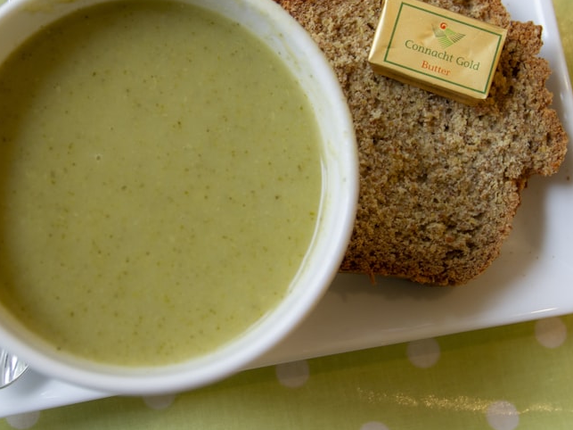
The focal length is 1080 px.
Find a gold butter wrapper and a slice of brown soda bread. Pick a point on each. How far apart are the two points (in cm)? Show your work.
Gold butter wrapper: pixel (436, 49), depth ≈ 35.4 cm
Slice of brown soda bread: pixel (433, 136), depth ≈ 36.2 cm
Offset in the image plane ≈ 2.9 cm
Depth offset = 36.2 - 35.4 = 0.8 cm
Distance = √(offset in the image plane² + depth offset²) = √(2.9² + 0.8²) = 3.0 cm
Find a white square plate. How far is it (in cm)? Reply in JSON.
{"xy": [353, 308], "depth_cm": 35.8}
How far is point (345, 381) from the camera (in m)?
0.389
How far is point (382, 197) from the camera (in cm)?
35.6
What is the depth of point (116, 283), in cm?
30.5
